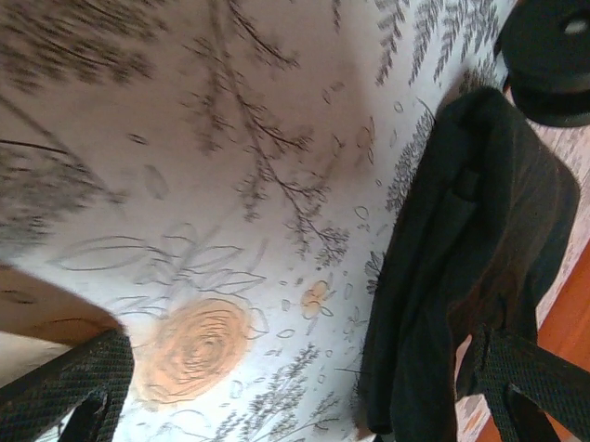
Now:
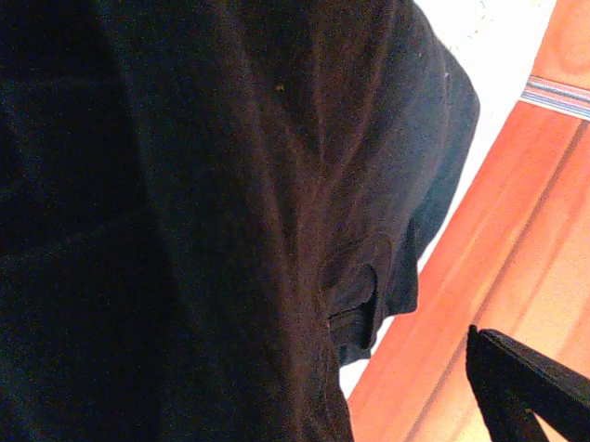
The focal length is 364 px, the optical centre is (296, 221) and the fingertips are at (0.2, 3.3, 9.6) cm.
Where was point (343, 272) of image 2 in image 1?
[489, 289]
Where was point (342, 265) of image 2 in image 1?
[490, 283]
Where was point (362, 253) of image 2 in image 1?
[499, 280]
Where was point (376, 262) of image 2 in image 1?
[507, 294]
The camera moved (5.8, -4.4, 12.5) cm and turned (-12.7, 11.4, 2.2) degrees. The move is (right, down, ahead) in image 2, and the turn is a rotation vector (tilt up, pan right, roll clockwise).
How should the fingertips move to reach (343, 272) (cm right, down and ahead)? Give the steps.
Same point in image 1: (489, 289)
Lens distortion: small
Without the rotation = (489, 289) rotated by (12.7, -11.4, -2.2) degrees = (403, 200)
Shift in y = 200 - 272 = -72 px
Pixels from centre = 200 - 221 = -21 px
Depth = (focal length × move down - pixels from centre × move ahead) / shift = (364 × (-4.4) - (-21) × 12.5) / (-72) = (-1601.6 - (-262.5)) / (-72) = -1339.1 / (-72) = 18.6 cm
Right of the camera = (x - centre x) × depth / focal length = (343 - 296) × 18.6 / 364 = 2.4 cm
Down from the camera = (y - centre y) × depth / focal length = (272 - 221) × 18.6 / 364 = 2.6 cm
From the fingertips = (right, down, depth) - fingertips = (2.4, 2.6, 18.6) - (0.2, 3.3, 9.6) = (2.2, -0.7, 9.0) cm
Is that point where the fingertips would close? no
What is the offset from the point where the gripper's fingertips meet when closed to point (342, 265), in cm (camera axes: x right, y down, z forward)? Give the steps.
Same point in image 1: (490, 283)
Lens distortion: small
Without the rotation = (490, 283) rotated by (12.7, -11.4, -2.2) degrees = (404, 194)
Shift in y = 194 - 265 = -71 px
Pixels from centre = 194 - 221 = -27 px
Depth = (focal length × move down - pixels from centre × move ahead) / shift = (364 × (-4.4) - (-27) × 12.5) / (-71) = (-1601.6 - (-337.5)) / (-71) = -1264.1 / (-71) = 17.8 cm
Right of the camera = (x - centre x) × depth / focal length = (342 - 296) × 17.8 / 364 = 2.2 cm
Down from the camera = (y - centre y) × depth / focal length = (265 - 221) × 17.8 / 364 = 2.2 cm
From the fingertips = (right, down, depth) - fingertips = (2.2, 2.2, 17.8) - (0.2, 3.3, 9.6) = (2.0, -1.1, 8.2) cm
Is that point where the fingertips would close? no
